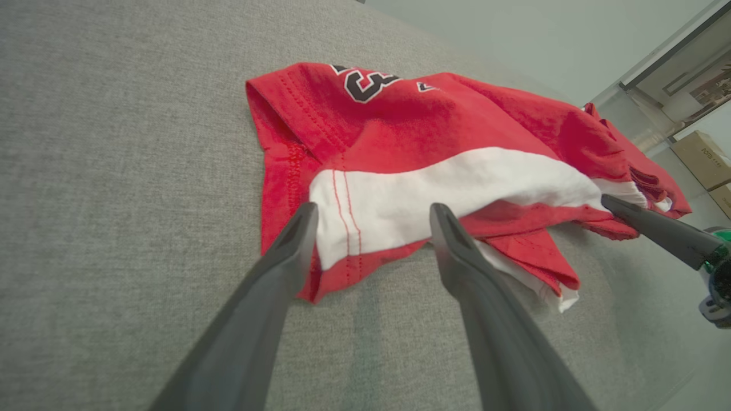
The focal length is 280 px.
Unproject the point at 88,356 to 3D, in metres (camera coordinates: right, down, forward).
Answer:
(-0.090, 0.052, 0.083)

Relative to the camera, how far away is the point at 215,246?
114 millimetres

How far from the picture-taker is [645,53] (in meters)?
0.863

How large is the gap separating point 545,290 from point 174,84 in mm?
253

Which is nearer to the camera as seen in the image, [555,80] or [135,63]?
[135,63]

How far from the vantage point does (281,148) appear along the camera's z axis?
14.7cm

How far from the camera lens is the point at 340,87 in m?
0.145

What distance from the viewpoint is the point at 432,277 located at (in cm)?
15.4

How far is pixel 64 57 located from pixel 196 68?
0.058 m

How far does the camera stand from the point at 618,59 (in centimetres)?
87.1

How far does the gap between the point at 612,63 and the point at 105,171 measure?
1276mm

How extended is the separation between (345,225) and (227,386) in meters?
0.070

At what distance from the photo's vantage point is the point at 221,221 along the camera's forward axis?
12.0 centimetres

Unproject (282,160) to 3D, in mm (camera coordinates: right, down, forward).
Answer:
(-43, -18, 142)

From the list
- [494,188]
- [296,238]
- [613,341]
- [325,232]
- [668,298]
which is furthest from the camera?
[668,298]

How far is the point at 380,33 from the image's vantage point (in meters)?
0.283

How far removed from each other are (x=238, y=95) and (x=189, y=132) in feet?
0.126

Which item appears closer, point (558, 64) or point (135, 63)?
point (135, 63)

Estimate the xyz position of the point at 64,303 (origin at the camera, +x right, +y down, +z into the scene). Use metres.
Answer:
(-0.101, 0.036, 0.086)

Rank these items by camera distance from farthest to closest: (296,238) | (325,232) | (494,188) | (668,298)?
(668,298), (494,188), (325,232), (296,238)

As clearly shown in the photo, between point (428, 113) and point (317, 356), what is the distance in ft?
0.412

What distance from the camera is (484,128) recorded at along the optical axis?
0.477ft

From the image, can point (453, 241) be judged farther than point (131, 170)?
No
